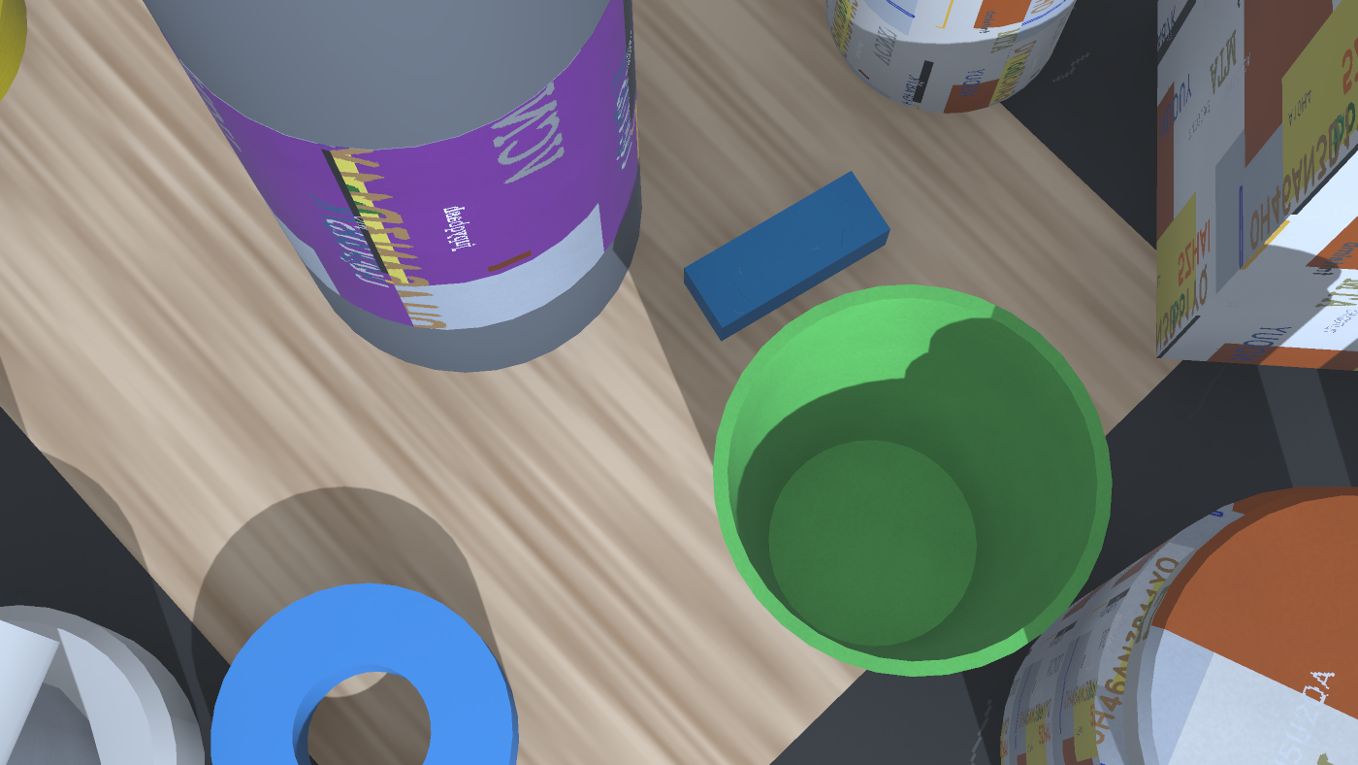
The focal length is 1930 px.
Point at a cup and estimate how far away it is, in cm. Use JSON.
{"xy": [912, 480], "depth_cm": 47.6}
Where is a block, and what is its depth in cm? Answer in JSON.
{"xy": [786, 255], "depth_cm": 48.1}
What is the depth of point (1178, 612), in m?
0.339
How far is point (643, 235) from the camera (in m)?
0.495
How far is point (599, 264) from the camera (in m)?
0.456
